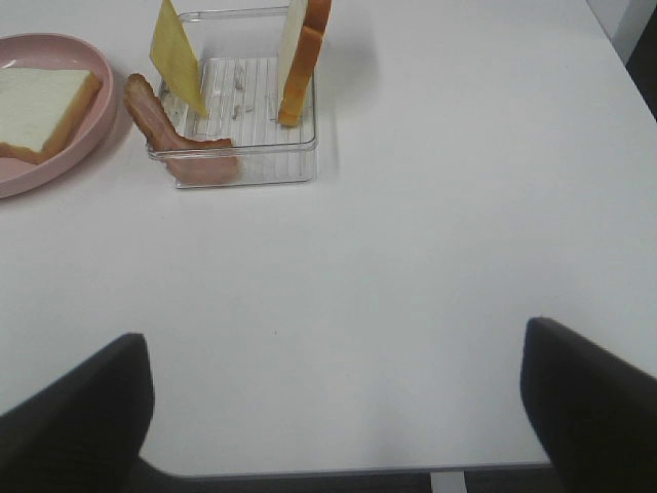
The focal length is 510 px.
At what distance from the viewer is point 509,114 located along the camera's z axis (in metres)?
0.471

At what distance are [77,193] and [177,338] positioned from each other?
17.1cm

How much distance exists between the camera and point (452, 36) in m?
0.541

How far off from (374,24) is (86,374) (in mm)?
535

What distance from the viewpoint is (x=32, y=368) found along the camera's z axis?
35.2 cm

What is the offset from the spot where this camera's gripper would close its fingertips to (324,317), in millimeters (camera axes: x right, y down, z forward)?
(-2, 33, 243)

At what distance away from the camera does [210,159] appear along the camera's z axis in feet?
1.337

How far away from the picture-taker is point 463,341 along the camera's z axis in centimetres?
34.9

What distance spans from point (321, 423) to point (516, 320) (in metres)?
0.150

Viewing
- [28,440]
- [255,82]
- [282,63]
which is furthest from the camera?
[255,82]

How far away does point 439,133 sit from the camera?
46.2cm

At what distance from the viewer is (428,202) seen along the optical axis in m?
0.418

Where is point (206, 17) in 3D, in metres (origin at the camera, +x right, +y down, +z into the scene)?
(-0.119, -0.206, 0.508)

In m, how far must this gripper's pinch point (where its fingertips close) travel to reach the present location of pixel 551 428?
0.049

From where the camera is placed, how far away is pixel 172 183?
17.39 inches

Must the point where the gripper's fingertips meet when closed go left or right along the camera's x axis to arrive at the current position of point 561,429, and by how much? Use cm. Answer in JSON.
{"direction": "right", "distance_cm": 4.7}

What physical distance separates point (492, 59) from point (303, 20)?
0.723 ft

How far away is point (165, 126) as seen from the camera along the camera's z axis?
40.9 cm

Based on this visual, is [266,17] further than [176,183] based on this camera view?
Yes

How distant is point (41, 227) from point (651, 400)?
443 mm

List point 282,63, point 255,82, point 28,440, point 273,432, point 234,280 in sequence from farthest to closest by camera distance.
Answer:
point 255,82
point 282,63
point 234,280
point 273,432
point 28,440

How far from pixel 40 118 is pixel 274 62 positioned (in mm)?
224

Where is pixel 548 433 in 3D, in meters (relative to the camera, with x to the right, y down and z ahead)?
(0.047, 0.044, 0.109)

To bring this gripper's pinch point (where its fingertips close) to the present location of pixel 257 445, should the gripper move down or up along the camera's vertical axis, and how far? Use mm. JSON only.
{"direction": "down", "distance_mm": 103}

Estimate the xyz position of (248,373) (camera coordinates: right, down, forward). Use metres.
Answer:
(-0.053, 0.098, 0.343)

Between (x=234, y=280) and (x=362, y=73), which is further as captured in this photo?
(x=362, y=73)

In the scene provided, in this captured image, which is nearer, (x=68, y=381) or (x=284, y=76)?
(x=68, y=381)
